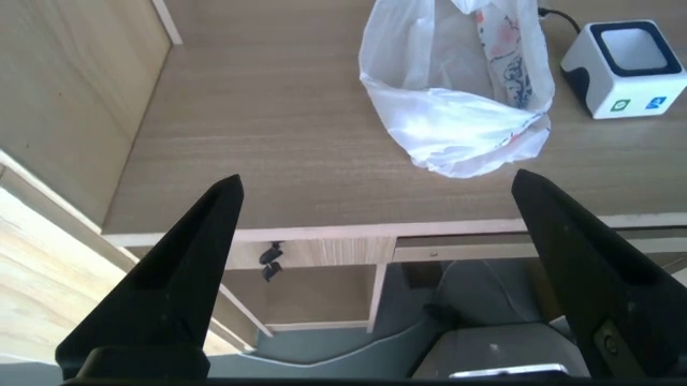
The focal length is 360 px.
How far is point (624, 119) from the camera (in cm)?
46.0
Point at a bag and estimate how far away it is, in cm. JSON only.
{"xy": [456, 79], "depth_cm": 48.9}
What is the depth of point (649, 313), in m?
0.072
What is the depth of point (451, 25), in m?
0.530
